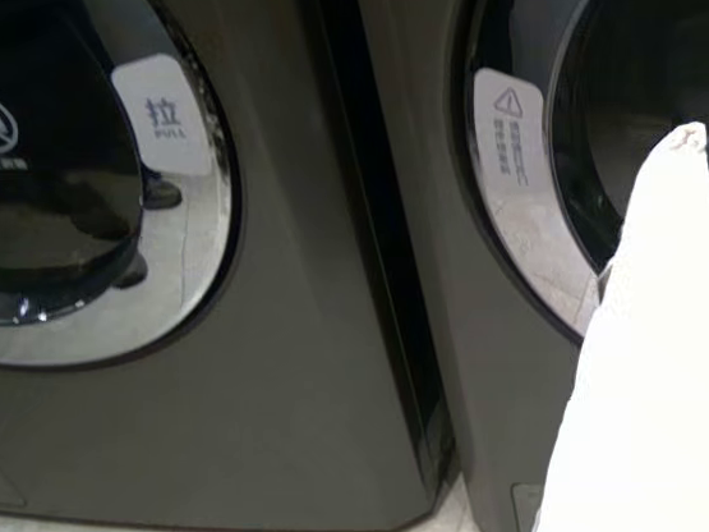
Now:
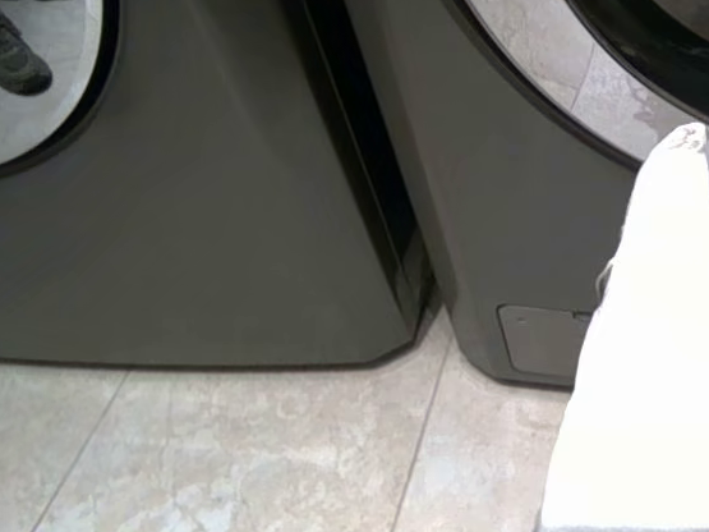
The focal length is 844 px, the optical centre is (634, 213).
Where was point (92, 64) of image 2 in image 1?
[209, 281]
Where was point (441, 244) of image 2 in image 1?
[469, 430]
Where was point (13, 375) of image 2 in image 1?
out of view
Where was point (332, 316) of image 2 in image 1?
[366, 488]
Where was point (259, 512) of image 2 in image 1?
out of view
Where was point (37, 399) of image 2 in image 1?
out of view
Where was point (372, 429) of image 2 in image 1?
out of view
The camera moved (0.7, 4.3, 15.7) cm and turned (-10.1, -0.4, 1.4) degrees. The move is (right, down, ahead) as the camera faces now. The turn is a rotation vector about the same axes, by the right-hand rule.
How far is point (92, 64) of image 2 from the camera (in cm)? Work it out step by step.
Match in image 1: (209, 281)
Lens distortion: small
Without the rotation = (209, 281) rotated by (10.1, 0.4, -1.4) degrees = (216, 142)
Parallax in x = 216 - 92 = 124 px
Pixels from centre = 216 - 634 = -418 px
Depth = (focal length · move right - pixels from centre · move ahead) / parallax = (844 · 0.7 - (-418) · 15.7) / 124 = (590.8 - (-6562.6)) / 124 = 7153.4 / 124 = 57.7 cm
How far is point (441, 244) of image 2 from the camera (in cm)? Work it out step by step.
Match in image 1: (469, 430)
Lens distortion: small
Without the rotation = (469, 430) rotated by (10.1, 0.4, -1.4) degrees = (483, 280)
Parallax in x = 483 - 441 = 42 px
Pixels from centre = 483 - 634 = -151 px
Depth = (focal length · move right - pixels from centre · move ahead) / parallax = (844 · 0.7 - (-151) · 15.7) / 42 = (590.8 - (-2370.7)) / 42 = 2961.5 / 42 = 70.5 cm
